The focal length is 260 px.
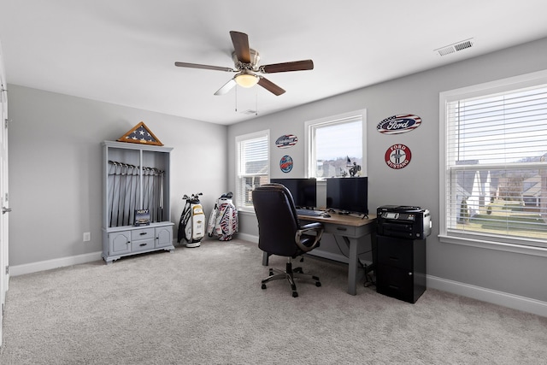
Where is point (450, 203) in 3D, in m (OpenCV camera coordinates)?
(2.00, 0.23, 2.87)

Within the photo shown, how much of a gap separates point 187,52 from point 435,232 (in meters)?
3.35

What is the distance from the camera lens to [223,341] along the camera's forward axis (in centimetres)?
194

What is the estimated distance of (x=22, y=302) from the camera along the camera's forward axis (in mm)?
2559

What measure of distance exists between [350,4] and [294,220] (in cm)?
191

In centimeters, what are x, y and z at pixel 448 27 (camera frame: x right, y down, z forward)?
(150, -132, 218)

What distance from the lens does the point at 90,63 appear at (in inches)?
111

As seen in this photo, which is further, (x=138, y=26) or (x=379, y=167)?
(x=379, y=167)

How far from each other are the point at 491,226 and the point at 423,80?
1758 millimetres

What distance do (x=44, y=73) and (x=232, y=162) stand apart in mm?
3328

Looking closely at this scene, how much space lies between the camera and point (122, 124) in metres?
4.29

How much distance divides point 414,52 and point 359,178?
1447 millimetres

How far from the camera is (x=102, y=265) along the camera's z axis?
3.73m

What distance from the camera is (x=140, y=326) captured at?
2146 mm

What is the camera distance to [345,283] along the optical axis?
3057mm

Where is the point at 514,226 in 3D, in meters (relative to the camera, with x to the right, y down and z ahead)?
(2.36, 0.44, 2.50)

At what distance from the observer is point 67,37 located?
231 centimetres

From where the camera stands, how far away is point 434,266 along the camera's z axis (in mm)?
2936

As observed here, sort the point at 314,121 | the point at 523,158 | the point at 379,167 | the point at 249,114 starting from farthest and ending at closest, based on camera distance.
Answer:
1. the point at 249,114
2. the point at 314,121
3. the point at 379,167
4. the point at 523,158

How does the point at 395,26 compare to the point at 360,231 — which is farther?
the point at 360,231

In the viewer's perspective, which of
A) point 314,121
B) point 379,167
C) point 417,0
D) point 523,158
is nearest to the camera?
point 417,0

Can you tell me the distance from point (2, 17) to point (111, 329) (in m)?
2.64

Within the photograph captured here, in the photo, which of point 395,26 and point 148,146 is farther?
point 148,146
